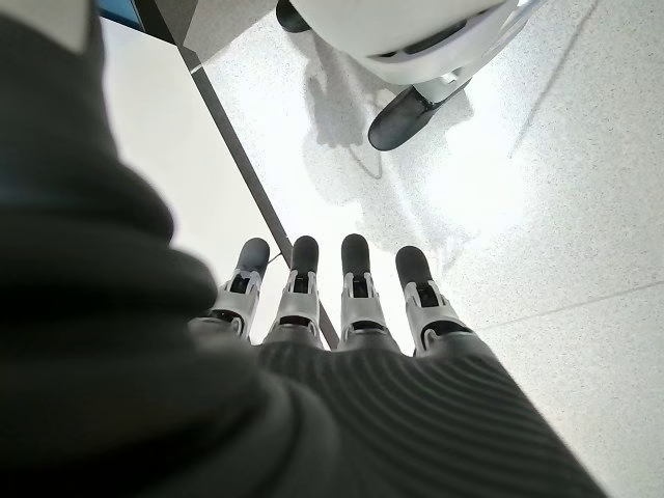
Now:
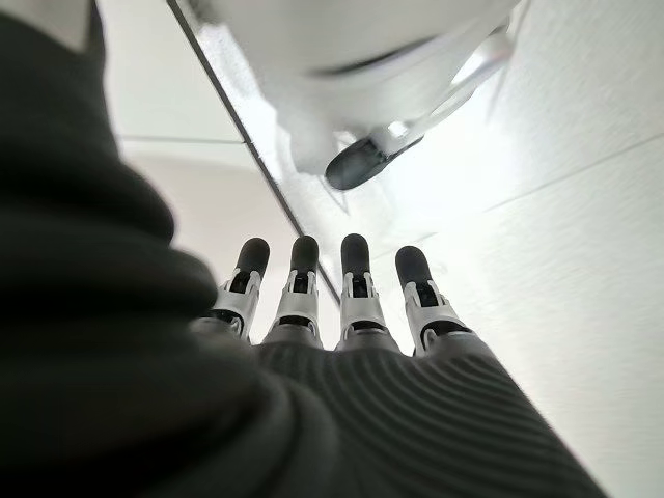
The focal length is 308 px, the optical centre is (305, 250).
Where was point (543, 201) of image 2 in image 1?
[549, 325]
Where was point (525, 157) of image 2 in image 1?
[533, 285]
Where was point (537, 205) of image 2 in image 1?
[544, 327]
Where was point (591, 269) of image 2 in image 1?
[593, 388]
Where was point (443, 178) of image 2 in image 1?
[455, 292]
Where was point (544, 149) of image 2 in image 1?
[552, 281]
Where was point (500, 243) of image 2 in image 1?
[507, 354]
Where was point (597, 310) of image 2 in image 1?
[595, 423]
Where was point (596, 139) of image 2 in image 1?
[602, 278]
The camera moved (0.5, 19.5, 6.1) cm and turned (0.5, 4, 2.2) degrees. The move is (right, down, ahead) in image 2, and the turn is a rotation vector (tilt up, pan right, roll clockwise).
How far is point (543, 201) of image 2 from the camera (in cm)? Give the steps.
Match in image 1: (549, 325)
Lens distortion: small
With the camera's turn undone = (549, 325) rotated by (-0.5, -4, -2.2) degrees = (519, 315)
Disparity in y = 315 - 201 = 114 px
Pixels from centre = 315 - 250 = 65 px
Depth = (focal length * move down - pixels from centre * move ahead) / disparity = (308 * 19.5 - 65 * 6.1) / 114 = (6006 - 396.5) / 114 = 5609.5 / 114 = 49.2 cm
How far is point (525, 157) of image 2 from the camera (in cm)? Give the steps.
Match in image 1: (533, 285)
Lens distortion: small
With the camera's turn undone = (533, 285) rotated by (-0.5, -4, -2.2) degrees = (503, 278)
Disparity in y = 278 - 157 = 121 px
Pixels from centre = 278 - 250 = 28 px
Depth = (focal length * move down - pixels from centre * move ahead) / disparity = (308 * 19.5 - 28 * 6.1) / 121 = (6006 - 170.8) / 121 = 5835.2 / 121 = 48.2 cm
